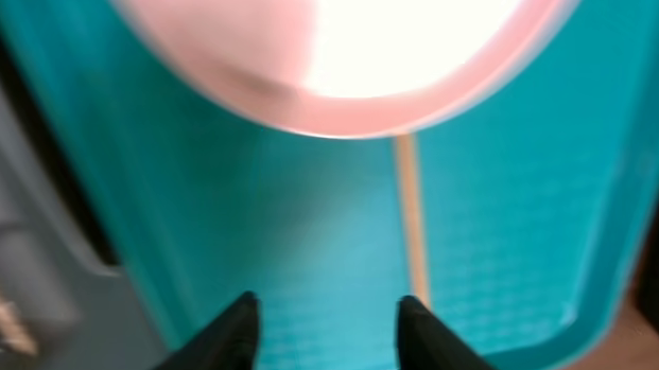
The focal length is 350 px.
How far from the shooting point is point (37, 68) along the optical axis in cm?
14.2

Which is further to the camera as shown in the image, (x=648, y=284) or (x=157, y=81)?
(x=648, y=284)

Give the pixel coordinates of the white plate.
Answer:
(360, 59)

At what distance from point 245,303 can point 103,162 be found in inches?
5.08

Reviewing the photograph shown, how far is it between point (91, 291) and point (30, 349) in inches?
2.49

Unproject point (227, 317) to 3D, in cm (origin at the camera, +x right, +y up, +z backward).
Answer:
(-2.2, -2.9, -7.6)

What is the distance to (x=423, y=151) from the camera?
191 millimetres

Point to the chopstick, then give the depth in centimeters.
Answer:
(412, 217), 20.9 centimeters

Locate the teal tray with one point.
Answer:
(499, 208)

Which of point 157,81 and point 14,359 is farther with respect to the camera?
point 14,359

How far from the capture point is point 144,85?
16.3cm

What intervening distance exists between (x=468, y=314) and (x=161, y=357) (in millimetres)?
211

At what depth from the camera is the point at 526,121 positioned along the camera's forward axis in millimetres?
189

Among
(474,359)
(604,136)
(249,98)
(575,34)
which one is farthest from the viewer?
(604,136)

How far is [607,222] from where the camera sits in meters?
0.225

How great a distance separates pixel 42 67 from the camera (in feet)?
0.470

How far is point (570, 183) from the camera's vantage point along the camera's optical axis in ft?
0.688

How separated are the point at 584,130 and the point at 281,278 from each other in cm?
20.0

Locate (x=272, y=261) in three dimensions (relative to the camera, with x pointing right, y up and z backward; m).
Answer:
(-0.036, -0.048, -0.214)

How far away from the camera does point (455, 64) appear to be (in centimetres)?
15.7
